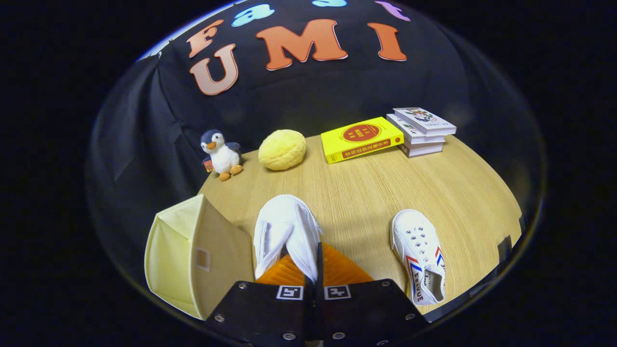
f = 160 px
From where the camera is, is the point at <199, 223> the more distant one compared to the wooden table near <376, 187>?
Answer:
no
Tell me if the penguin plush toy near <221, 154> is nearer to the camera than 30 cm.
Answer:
no
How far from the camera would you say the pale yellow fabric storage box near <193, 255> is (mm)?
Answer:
134
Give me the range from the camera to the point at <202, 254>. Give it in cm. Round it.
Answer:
16
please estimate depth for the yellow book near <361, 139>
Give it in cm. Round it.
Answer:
48
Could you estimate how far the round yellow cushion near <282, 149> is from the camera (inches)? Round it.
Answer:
18
